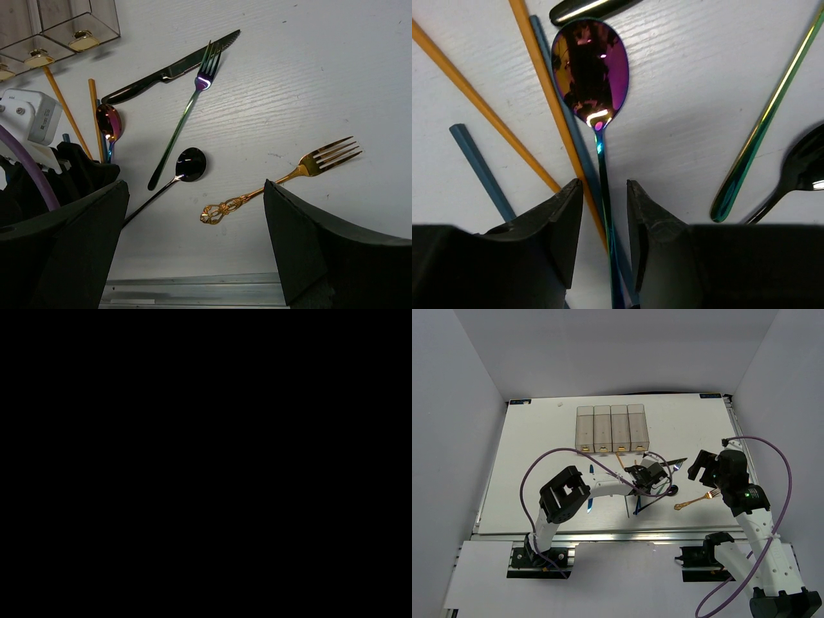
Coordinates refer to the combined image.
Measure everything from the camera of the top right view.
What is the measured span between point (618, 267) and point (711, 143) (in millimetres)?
99

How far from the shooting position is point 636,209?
0.342 ft

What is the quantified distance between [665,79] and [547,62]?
67mm

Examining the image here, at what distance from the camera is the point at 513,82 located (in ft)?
0.48

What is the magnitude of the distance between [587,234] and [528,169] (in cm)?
5.6

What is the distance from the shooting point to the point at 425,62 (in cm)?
14.6

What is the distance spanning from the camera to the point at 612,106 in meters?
0.13

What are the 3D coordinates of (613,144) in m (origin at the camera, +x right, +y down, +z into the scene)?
(0.000, -0.007, 0.150)

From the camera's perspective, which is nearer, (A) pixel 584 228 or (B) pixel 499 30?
(B) pixel 499 30

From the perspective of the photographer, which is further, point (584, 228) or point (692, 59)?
point (584, 228)

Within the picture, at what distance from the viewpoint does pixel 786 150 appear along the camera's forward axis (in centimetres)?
14.4

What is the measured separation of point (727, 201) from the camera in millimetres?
152

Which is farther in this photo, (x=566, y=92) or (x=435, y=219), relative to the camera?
(x=435, y=219)

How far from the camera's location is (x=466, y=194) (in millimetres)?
164

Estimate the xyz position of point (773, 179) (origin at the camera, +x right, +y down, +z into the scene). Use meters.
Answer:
(0.095, 0.013, 0.149)

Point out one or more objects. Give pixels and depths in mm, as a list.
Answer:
- table (695, 70): 138 mm
- gold chopstick (545, 84): 143 mm
- iridescent spoon (591, 70): 123 mm

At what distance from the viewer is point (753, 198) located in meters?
0.15

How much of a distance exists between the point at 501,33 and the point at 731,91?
0.432 ft
